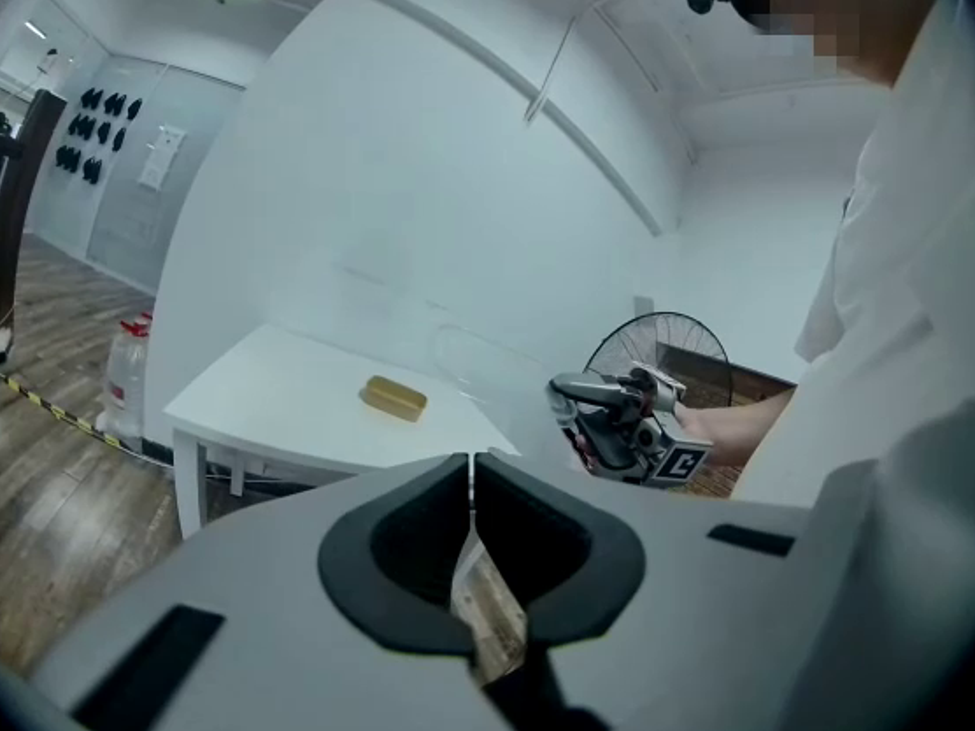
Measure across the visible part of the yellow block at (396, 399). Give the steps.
Actual size ~ 16.3 cm
Edges: (363, 386), (423, 410)
Size in the image = sqrt((423 - 363)**2 + (410 - 386)**2) = 65 px
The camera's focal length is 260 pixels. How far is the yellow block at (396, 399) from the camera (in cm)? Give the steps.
Depth = focal length * actual size / size in the image = 260 * 16.3 / 65 = 65.2 cm
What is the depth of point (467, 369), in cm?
115.1
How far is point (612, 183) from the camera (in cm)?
125.7
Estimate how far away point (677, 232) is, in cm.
155.9
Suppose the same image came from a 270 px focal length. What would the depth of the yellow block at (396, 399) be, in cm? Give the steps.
Depth = focal length * actual size / size in the image = 270 * 16.3 / 65 = 67.7 cm
